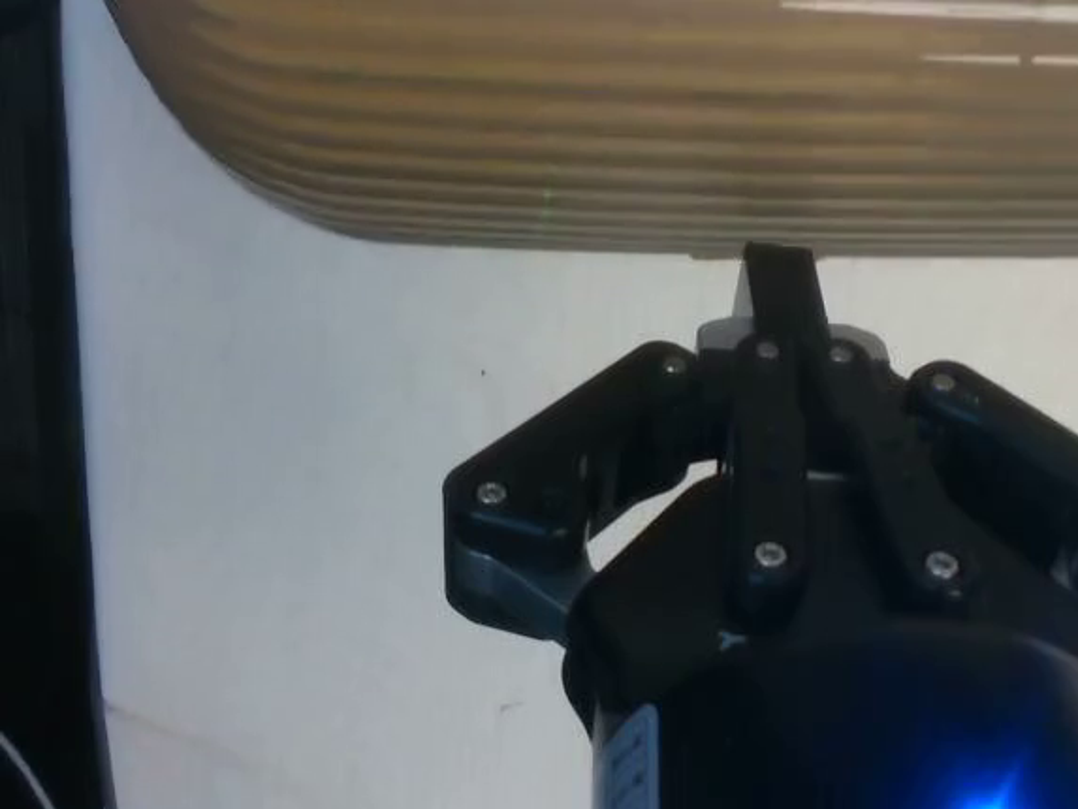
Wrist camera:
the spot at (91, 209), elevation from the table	0.00 meters
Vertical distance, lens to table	0.46 meters
